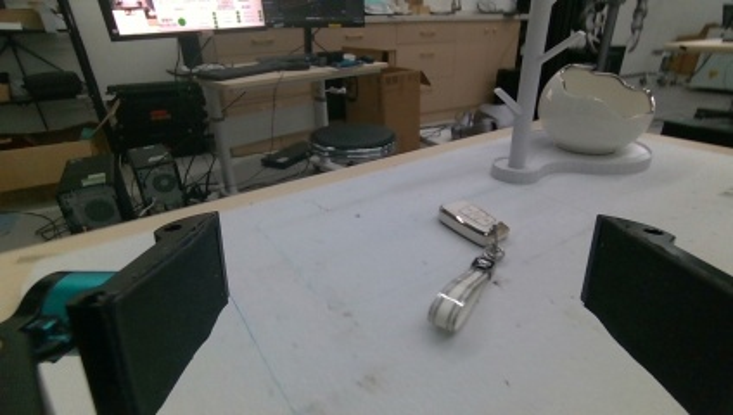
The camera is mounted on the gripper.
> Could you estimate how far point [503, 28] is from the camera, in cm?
330.6
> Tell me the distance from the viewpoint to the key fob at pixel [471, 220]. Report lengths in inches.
13.4
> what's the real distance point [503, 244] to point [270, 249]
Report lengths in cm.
20.6
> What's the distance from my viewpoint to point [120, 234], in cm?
36.3
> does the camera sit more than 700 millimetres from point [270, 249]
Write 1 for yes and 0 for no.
0
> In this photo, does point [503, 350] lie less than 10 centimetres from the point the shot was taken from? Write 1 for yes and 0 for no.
0
